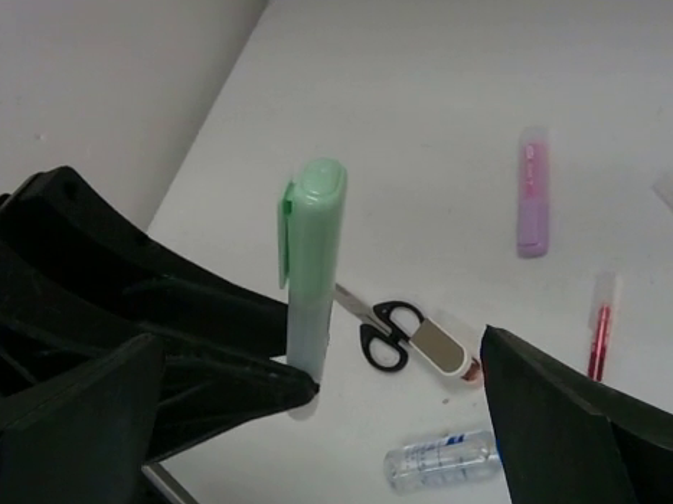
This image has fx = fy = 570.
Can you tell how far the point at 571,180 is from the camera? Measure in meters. 0.464 meters
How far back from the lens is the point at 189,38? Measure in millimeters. 831 millimeters
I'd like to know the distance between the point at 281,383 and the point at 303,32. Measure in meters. 0.662 meters
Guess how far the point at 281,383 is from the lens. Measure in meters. 0.204 meters
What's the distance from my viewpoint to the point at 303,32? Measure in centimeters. 77.1 centimeters
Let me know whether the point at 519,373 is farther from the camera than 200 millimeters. no
